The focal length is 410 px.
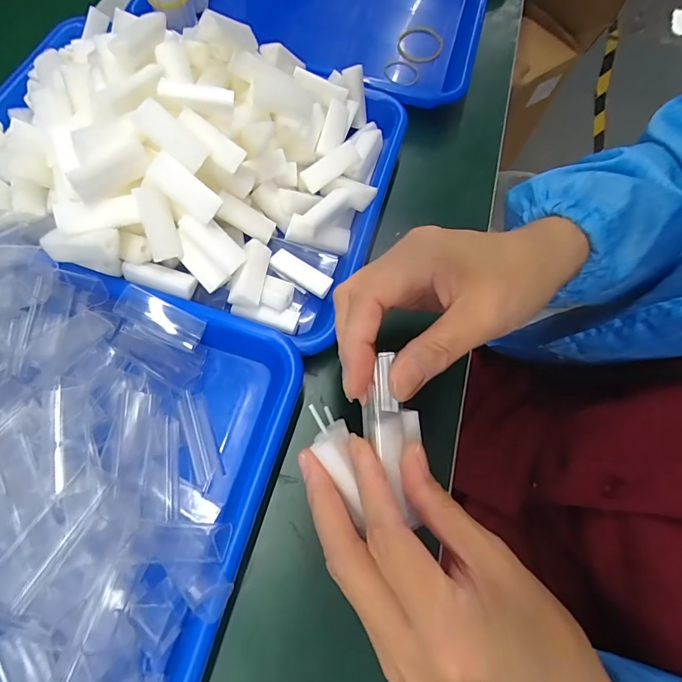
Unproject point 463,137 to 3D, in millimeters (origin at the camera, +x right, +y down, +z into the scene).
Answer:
(111, -188, 371)

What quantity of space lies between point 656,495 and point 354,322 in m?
0.174

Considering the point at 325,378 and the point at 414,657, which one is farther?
the point at 325,378

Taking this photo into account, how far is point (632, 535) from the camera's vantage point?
22.1 cm

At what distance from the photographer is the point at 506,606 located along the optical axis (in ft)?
0.588

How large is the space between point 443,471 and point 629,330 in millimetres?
143

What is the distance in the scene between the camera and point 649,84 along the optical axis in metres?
1.359

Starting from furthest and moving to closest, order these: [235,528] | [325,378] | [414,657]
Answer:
[325,378], [235,528], [414,657]

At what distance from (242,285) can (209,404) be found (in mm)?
82

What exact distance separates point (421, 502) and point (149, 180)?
0.229 m

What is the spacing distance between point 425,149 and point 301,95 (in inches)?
5.09

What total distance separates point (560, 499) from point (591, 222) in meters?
0.165

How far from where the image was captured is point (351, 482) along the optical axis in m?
0.205

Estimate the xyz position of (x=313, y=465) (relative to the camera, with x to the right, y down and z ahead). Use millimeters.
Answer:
(-15, 62, 213)

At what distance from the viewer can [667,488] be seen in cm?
22.0

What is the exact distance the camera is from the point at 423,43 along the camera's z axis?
396 millimetres

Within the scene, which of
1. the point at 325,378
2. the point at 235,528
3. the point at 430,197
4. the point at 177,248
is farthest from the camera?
the point at 430,197

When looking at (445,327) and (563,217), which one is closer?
(445,327)

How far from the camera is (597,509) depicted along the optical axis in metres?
0.242

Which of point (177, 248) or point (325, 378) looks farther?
point (325, 378)

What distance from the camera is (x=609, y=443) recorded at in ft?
0.847

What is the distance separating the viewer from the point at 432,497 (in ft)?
0.665

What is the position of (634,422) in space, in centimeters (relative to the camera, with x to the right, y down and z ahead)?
(16.6, 4.5, 25.2)
